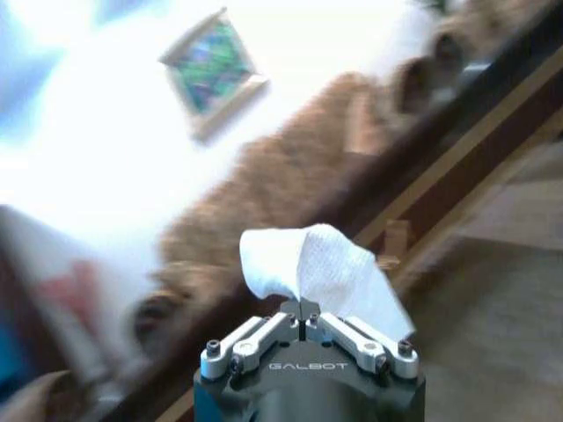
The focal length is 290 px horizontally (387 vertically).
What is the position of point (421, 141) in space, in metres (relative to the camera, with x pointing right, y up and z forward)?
(0.301, 0.120, 0.629)

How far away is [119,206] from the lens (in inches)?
103.18

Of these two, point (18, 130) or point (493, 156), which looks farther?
point (18, 130)

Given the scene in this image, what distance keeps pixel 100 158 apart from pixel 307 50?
2.062m

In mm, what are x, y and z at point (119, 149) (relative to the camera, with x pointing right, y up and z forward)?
(-1531, 448, 2620)

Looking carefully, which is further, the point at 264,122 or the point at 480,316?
the point at 264,122

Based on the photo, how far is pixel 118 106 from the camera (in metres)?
2.619

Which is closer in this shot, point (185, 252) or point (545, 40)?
point (545, 40)

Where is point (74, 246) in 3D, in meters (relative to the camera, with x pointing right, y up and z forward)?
(-1.941, -0.222, 2.605)

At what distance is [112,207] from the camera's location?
2618mm

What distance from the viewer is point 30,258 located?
8.501 feet

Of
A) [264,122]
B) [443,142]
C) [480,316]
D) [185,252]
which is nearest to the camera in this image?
[443,142]

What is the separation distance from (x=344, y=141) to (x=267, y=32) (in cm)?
110.8

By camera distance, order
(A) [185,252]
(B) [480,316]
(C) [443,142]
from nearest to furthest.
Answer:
(C) [443,142], (B) [480,316], (A) [185,252]

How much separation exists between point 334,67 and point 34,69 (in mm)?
2696

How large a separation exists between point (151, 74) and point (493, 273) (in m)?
2.794

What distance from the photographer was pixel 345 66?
8.863 ft

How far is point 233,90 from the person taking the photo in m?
2.666

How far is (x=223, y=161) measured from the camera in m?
2.662

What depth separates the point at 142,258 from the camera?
2.630 metres

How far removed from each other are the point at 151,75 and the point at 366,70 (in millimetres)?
2007

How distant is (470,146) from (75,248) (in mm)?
3083

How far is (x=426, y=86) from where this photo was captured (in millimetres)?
1771
